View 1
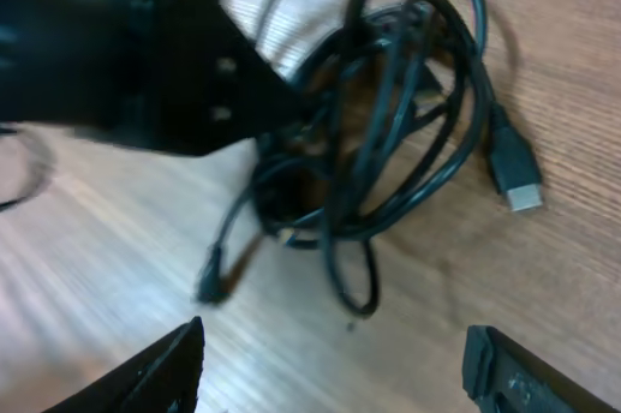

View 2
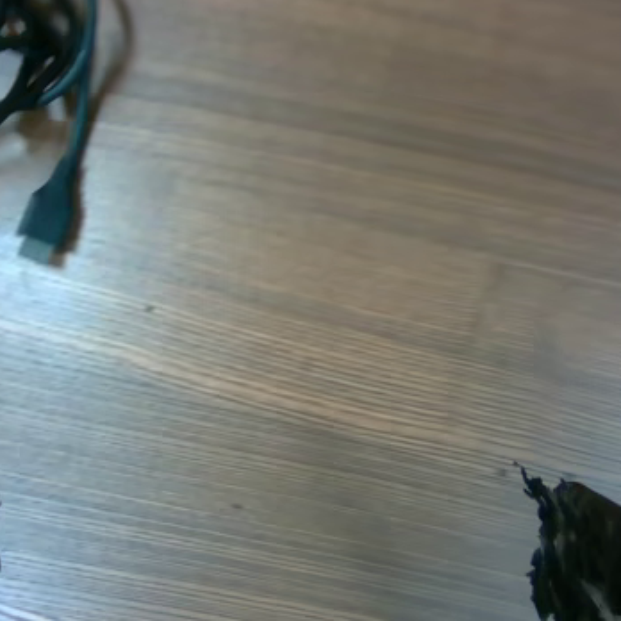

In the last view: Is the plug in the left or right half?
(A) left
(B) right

(A)

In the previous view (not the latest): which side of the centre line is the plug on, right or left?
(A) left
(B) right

(B)

